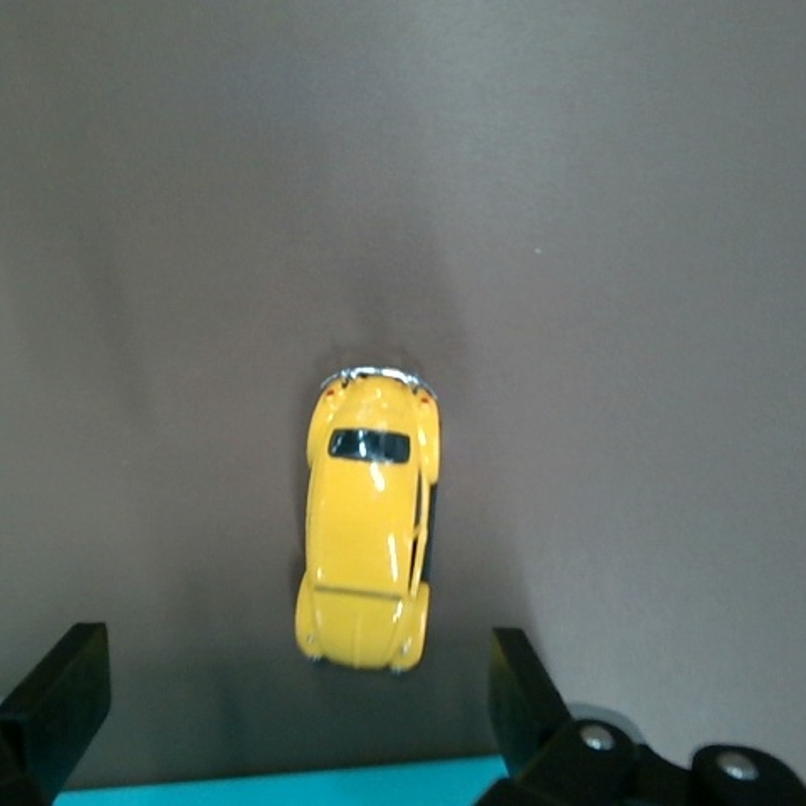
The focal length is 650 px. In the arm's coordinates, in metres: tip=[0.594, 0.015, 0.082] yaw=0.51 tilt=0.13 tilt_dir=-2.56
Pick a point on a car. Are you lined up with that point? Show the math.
Car: pixel (371, 523)
Spot straight below the gripper: (333, 570)
Gap right in the picture: about 0.013 m
Gap up in the picture: about 0.017 m
Picture right, in the arm's axes = (cos(yaw), sin(yaw)) = (cos(0.51), sin(0.51)) = (0.873, 0.488)
Picture up, in the arm's axes = (-sin(yaw), cos(yaw)) = (-0.488, 0.873)
Move = gap right * picture right + gap up * picture up = 0.013 * (0.873, 0.488) + 0.017 * (-0.488, 0.873) = (0.003, 0.021) m
Goal = tip + move = (0.594, 0.015) + (0.003, 0.021) = (0.597, 0.036) m
Length of the move = sqrt(0.003^2 + 0.021^2) = 0.021 m
Lined up (within 0.02 m)? 0.021 >= 0.02, so no
